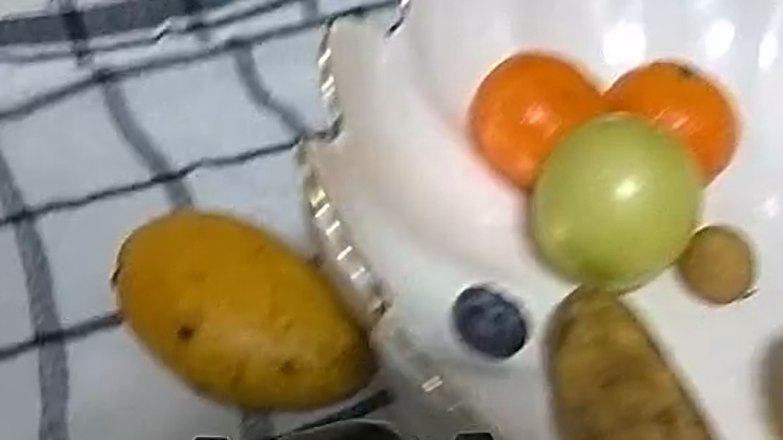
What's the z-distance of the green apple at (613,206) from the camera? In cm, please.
23.4
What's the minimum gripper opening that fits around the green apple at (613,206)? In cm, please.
4.6
